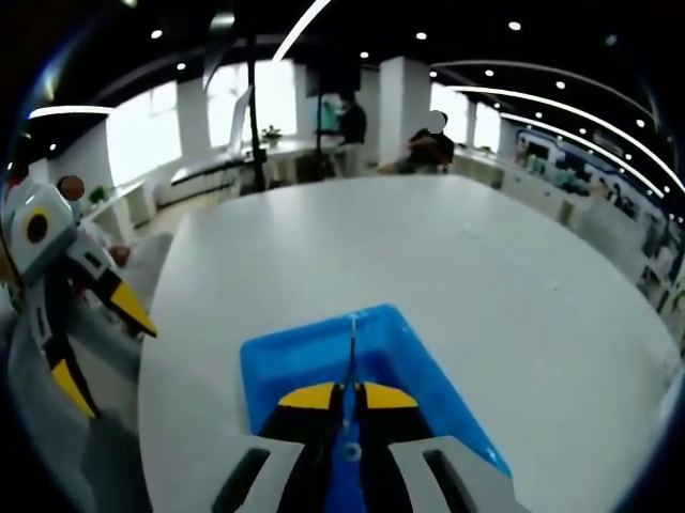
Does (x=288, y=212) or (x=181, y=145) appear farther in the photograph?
(x=181, y=145)

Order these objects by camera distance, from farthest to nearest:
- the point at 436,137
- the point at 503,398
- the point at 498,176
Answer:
the point at 498,176 > the point at 436,137 > the point at 503,398

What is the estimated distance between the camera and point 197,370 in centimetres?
17.5

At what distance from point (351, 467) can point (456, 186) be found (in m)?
0.90

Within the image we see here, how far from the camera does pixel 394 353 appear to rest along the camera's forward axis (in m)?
0.18

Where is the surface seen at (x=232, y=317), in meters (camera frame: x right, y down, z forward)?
(-0.130, 0.052, 0.235)

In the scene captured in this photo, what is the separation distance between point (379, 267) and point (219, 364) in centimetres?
23.6

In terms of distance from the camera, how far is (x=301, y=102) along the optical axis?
311.0 cm

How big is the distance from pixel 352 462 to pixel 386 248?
30.3 centimetres

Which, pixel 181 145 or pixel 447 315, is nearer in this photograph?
pixel 447 315

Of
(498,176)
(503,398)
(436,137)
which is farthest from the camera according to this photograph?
(498,176)

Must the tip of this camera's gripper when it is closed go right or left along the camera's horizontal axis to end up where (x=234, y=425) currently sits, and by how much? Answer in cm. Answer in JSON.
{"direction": "left", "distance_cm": 9.5}

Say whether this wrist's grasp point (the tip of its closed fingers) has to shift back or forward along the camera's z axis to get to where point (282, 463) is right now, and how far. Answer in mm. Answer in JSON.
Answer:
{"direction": "back", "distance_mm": 82}

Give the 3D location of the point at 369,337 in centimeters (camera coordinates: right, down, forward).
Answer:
(2.1, 5.5, 18.9)

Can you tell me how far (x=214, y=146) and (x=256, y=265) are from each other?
400.9cm

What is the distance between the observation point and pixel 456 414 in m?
0.11

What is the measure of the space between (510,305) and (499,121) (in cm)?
681.7

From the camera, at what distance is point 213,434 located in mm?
127

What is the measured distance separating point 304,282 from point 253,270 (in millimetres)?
84

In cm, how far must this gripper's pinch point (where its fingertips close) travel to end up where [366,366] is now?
6.8

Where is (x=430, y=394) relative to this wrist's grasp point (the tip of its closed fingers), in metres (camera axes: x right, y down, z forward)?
(0.055, 0.023, 0.009)

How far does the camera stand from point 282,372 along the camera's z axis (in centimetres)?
17.4

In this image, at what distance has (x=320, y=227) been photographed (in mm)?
419

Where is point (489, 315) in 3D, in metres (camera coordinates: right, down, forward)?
(0.178, 0.053, 0.237)

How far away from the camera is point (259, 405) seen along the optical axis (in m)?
0.12

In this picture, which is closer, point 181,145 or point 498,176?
point 498,176

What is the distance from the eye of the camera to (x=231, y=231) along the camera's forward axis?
0.42 meters
